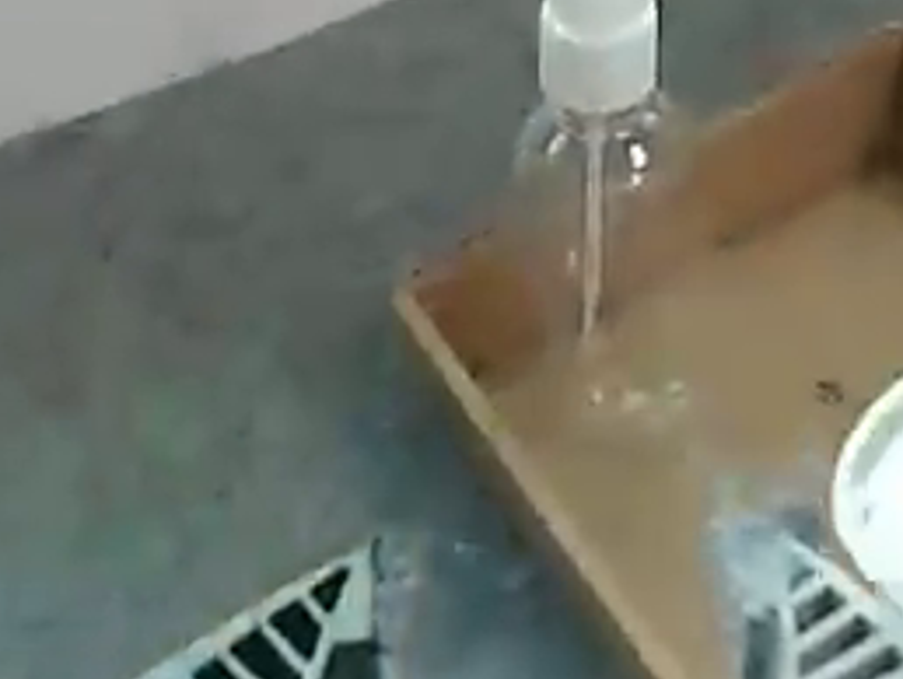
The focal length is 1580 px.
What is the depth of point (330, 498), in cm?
39.5
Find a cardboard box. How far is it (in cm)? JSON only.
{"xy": [897, 215], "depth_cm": 41.3}
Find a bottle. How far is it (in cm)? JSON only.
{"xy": [603, 148], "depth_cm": 32.2}
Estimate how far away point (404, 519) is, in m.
0.387
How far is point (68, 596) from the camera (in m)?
0.393
